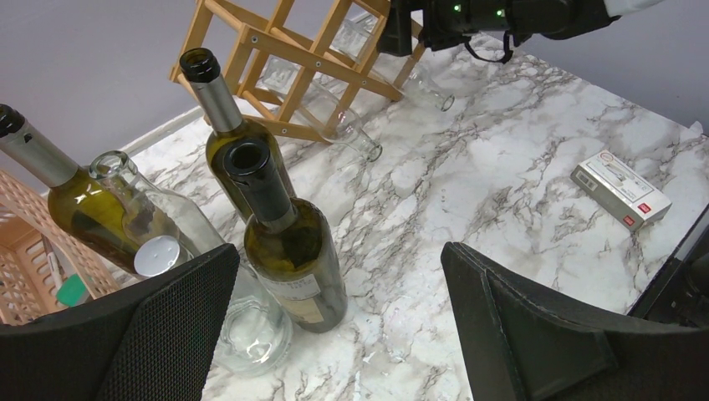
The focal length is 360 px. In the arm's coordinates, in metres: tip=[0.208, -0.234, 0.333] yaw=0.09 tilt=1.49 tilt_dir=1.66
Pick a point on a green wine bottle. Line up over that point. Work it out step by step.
Green wine bottle: pixel (235, 129)
Spot straight below the gripper: (368, 385)
Gap right in the image ≈ -0.110 m
Gap up in the image ≈ 0.182 m
Image right, in the arm's axes = (cos(yaw), sin(yaw)) = (cos(0.09), sin(0.09)) = (0.996, 0.090)
Image up, in the arm's axes = (-sin(yaw), cos(yaw)) = (-0.090, 0.996)
Move = gap right · image right + gap up · image up = -0.110 · (0.996, 0.090) + 0.182 · (-0.090, 0.996) = (-0.126, 0.171) m
Target = tip + move = (0.208, -0.234) + (-0.126, 0.171) = (0.082, -0.063) m
Length of the move = √((-0.126)² + 0.171²) = 0.212 m
Lined up to begin with (within 0.02 m)? 0.212 ≥ 0.02, so no
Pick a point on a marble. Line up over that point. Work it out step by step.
Marble: pixel (466, 183)
Spot straight below the gripper: (368, 385)
Gap right in the image ≈ 0.155 m
Gap up in the image ≈ 0.274 m
Image right, in the arm's axes = (cos(yaw), sin(yaw)) = (cos(0.09), sin(0.09)) = (0.996, 0.090)
Image up, in the arm's axes = (-sin(yaw), cos(yaw)) = (-0.090, 0.996)
Move = gap right · image right + gap up · image up = 0.155 · (0.996, 0.090) + 0.274 · (-0.090, 0.996) = (0.130, 0.287) m
Target = tip + move = (0.208, -0.234) + (0.130, 0.287) = (0.338, 0.053) m
Length of the move = √(0.130² + 0.287²) = 0.315 m
Lined up to begin with (within 0.02 m)? 0.315 ≥ 0.02, so no
